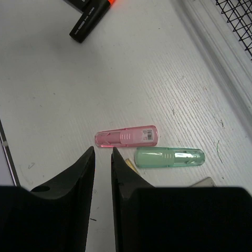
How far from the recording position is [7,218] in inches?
1.23

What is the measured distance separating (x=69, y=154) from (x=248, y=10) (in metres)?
0.310

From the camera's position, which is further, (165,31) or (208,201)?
(165,31)

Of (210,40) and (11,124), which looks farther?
(11,124)

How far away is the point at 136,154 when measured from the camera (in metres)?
0.266

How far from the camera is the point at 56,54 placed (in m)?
0.316

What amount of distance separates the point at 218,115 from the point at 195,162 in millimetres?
68

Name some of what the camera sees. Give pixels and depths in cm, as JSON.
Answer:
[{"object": "pastel pink stick", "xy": [127, 136], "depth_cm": 26.9}, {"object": "pastel green stick", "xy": [168, 156], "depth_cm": 25.8}]

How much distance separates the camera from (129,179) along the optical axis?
0.293 feet

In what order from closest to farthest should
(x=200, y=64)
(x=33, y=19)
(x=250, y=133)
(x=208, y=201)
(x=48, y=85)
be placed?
(x=208, y=201) < (x=250, y=133) < (x=200, y=64) < (x=48, y=85) < (x=33, y=19)

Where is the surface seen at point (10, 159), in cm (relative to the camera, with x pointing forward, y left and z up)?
(30.4, 17.8, -5.2)

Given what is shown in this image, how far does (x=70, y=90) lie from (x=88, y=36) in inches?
3.43

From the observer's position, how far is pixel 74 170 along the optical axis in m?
0.098

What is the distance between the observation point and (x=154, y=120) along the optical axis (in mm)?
280

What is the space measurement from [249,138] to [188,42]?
5.80 inches

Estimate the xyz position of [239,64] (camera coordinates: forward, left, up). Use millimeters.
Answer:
(273, -145, 78)

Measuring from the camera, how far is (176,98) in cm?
28.0

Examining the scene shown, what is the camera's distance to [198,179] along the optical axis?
10.30 inches
